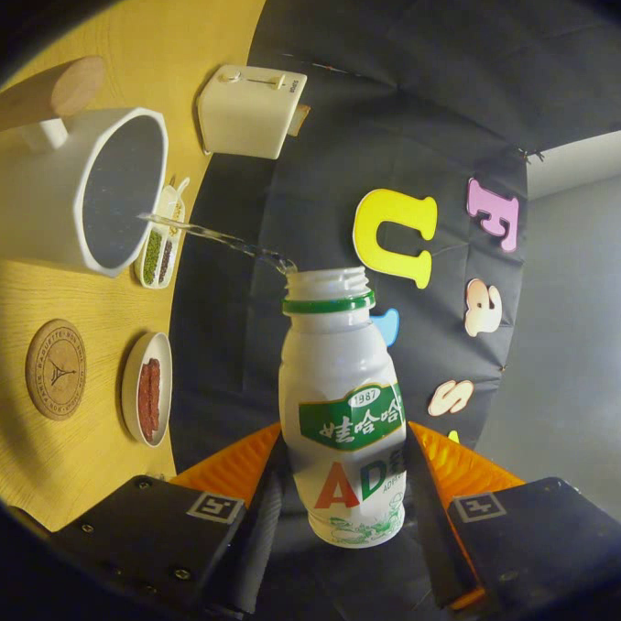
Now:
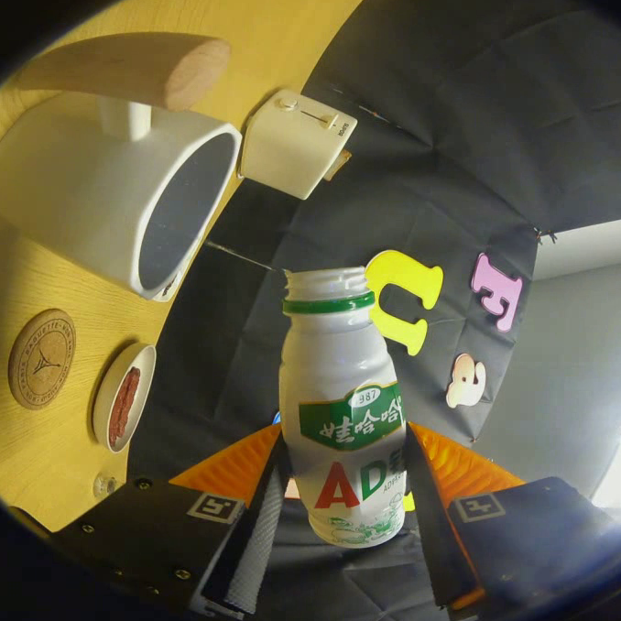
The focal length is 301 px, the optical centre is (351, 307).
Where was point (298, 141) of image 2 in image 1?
[252, 107]
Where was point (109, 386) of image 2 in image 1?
[130, 382]
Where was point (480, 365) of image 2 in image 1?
[493, 289]
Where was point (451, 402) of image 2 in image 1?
[470, 331]
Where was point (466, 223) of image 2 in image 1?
[449, 152]
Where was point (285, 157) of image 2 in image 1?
[245, 124]
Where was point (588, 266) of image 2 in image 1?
[583, 182]
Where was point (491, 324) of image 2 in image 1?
[495, 246]
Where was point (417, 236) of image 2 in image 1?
[401, 172]
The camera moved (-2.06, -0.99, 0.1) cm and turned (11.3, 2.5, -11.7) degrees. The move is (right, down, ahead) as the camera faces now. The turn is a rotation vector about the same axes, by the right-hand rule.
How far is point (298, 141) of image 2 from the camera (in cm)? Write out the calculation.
Same point in image 1: (252, 107)
Lens distortion: too large to triangulate
Estimated depth: about 42.4 cm
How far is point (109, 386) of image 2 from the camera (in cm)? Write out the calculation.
Same point in image 1: (130, 382)
Lens distortion: too large to triangulate
Estimated depth: about 24.9 cm
